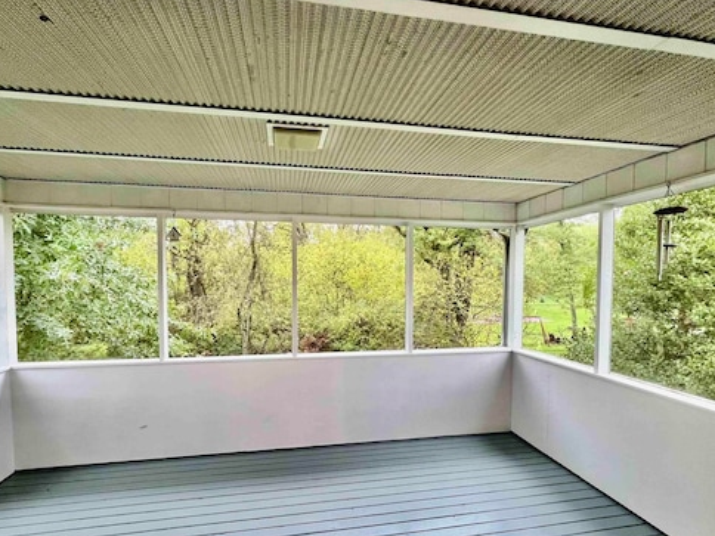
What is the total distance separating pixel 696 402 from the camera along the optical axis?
8.53ft

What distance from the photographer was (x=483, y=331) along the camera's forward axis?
4.74 m

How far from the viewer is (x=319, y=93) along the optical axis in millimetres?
1953

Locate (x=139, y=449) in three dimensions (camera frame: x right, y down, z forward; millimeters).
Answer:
(-1887, 1579, 3792)

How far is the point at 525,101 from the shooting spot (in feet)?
6.57

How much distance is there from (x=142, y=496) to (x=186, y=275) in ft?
6.12

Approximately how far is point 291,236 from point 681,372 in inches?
126

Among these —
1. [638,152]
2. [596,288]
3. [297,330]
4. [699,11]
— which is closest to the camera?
[699,11]

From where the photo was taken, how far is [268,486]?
130 inches

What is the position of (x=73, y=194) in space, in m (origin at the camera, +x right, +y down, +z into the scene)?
(-2.35, -0.60, 3.75)

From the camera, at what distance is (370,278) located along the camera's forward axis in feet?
15.1

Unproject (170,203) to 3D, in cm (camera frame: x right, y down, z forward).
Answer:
(-162, -55, 392)

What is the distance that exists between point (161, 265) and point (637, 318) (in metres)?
3.88

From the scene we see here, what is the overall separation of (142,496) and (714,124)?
13.9ft

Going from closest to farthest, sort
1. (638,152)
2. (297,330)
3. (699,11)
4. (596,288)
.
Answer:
(699,11) → (638,152) → (596,288) → (297,330)

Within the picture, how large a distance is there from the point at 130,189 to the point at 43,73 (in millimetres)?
2224

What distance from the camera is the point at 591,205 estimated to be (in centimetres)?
348

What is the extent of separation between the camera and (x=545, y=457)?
390 cm

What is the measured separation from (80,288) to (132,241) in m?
0.60

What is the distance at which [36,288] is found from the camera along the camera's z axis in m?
3.83

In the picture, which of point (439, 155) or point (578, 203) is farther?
point (578, 203)

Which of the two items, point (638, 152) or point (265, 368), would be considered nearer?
point (638, 152)

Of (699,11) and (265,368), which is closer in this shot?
(699,11)
